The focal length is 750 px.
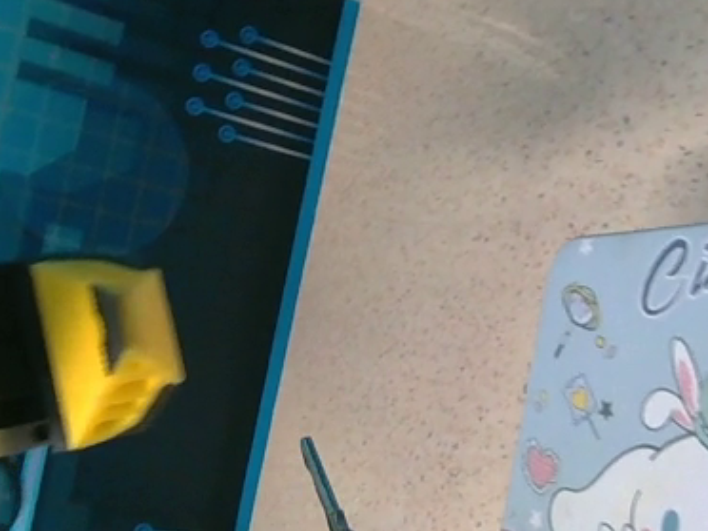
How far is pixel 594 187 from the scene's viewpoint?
370 mm

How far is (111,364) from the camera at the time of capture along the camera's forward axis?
0.628ft

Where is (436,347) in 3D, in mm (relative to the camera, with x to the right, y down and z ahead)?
(53, 53, 475)

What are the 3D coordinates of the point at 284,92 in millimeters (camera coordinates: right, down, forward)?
(-76, -189, 832)

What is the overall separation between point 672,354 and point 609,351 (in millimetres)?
25

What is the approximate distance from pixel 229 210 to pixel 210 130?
86 mm

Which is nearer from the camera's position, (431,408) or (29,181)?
(431,408)

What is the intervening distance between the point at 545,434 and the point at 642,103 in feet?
0.609

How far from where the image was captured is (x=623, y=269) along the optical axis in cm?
23.0

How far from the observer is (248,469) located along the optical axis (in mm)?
804

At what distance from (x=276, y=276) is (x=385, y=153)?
0.252 metres

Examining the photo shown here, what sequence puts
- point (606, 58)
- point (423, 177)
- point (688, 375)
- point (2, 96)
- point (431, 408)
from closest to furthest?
point (688, 375)
point (606, 58)
point (431, 408)
point (423, 177)
point (2, 96)

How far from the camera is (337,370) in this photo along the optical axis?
61.4 centimetres

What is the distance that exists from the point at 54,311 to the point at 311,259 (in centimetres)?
52.2

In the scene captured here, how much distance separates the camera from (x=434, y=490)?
0.437 m

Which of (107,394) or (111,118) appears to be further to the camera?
(111,118)

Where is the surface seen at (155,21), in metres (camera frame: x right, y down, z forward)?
(-0.203, -0.248, 0.777)

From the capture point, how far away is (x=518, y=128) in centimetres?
44.8

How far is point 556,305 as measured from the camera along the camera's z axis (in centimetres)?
25.6

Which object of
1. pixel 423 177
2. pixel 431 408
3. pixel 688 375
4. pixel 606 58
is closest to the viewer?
pixel 688 375

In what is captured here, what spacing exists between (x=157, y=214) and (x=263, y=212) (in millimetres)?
114

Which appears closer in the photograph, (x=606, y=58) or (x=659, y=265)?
(x=659, y=265)

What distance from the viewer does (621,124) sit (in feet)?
1.194
